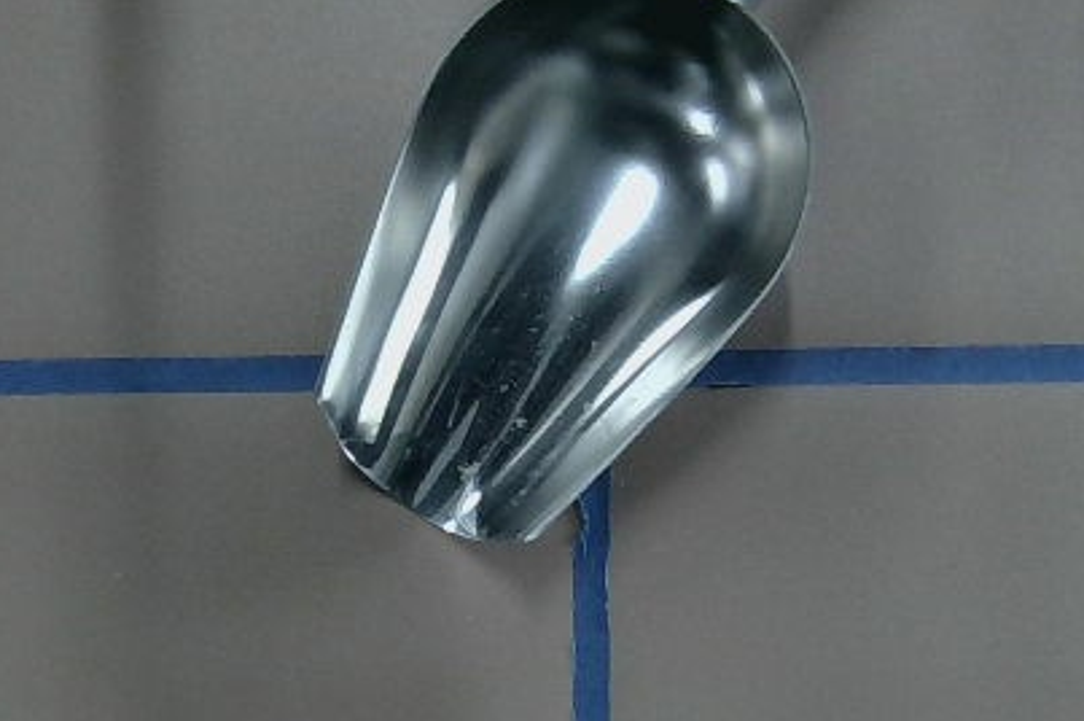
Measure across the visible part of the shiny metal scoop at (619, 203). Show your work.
Real size ≈ 9.7 cm
Edges: (412, 127), (783, 264)
Size in pixels = √((783 - 412)² + (264 - 127)²) = 395 px
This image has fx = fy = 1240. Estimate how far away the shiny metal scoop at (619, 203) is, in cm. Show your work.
Distance = focal length · real size / size in pixels = 1240 · 9.7 / 395 = 30.5 cm
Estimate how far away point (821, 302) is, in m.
0.332
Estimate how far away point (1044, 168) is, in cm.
32.7
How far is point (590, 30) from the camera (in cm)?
30.1
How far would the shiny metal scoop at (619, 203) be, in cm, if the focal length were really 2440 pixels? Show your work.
Distance = focal length · real size / size in pixels = 2440 · 9.7 / 395 = 59.9 cm
